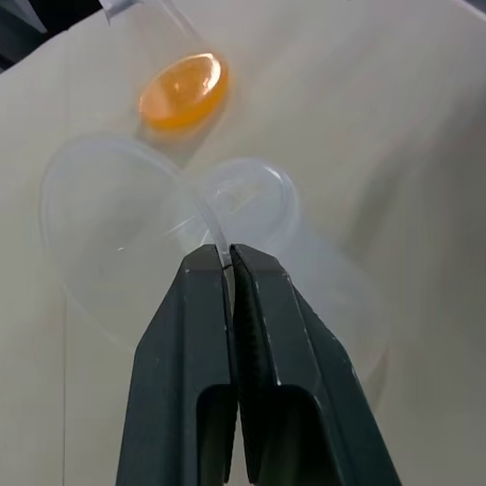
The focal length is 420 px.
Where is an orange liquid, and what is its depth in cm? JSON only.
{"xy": [185, 93], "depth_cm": 41.3}
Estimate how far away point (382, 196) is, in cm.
27.7
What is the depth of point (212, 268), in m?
0.077
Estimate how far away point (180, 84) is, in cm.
42.4
